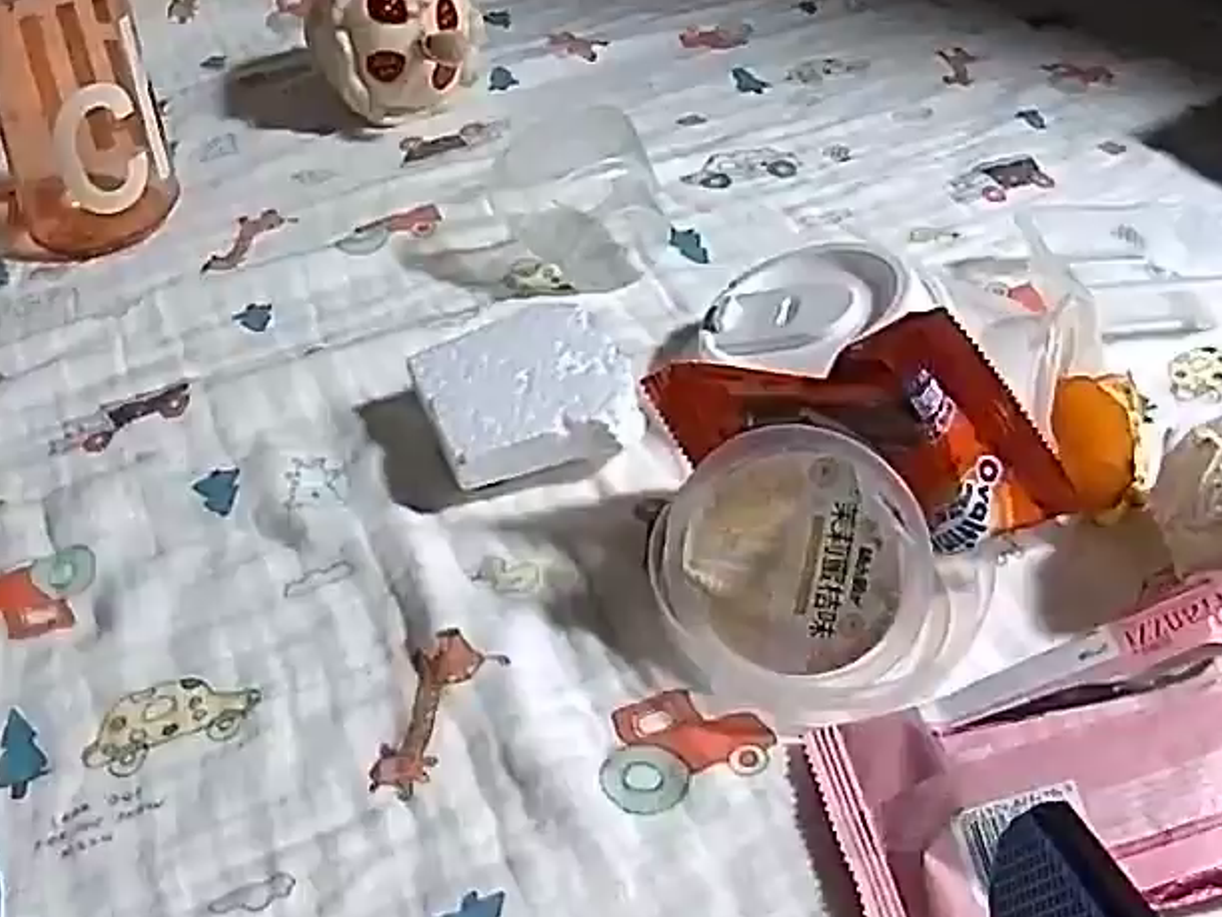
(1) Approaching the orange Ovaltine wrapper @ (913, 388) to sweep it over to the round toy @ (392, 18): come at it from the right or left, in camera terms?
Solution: Right
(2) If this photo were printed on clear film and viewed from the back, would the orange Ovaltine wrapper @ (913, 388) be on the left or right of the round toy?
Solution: Left
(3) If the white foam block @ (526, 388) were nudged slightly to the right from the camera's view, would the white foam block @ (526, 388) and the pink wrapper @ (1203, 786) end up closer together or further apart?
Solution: Closer together
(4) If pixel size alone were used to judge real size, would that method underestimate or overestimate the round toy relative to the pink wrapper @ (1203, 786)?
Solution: Underestimate
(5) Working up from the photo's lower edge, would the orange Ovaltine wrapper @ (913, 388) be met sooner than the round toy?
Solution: Yes
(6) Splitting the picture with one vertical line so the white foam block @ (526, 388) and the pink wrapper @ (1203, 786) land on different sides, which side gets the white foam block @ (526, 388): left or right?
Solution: Left
